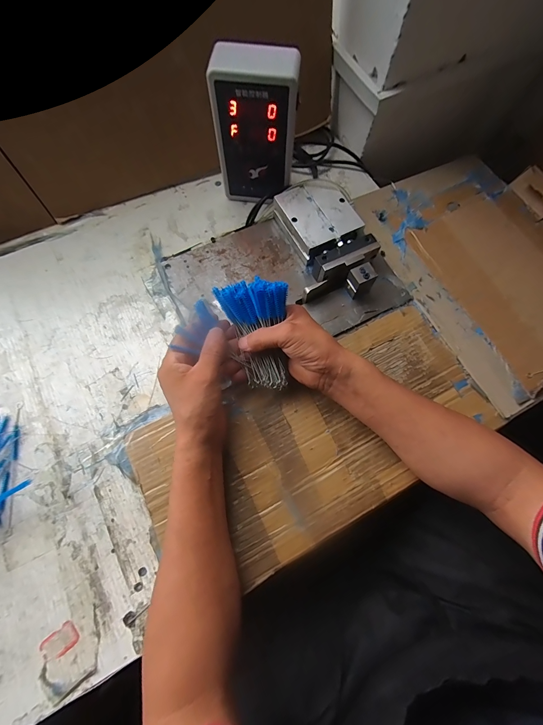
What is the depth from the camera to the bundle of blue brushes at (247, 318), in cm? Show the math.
Opposite edges: (258, 276), (258, 386)
True size parallel to the image plane ≈ 13.0 cm
Size in pixels = 386 − 276 = 110 px
Focal length ≈ 300 px
Distance from the camera = focal length × true size ÷ size in pixels = 300 × 13.0 ÷ 110 = 35.5 cm
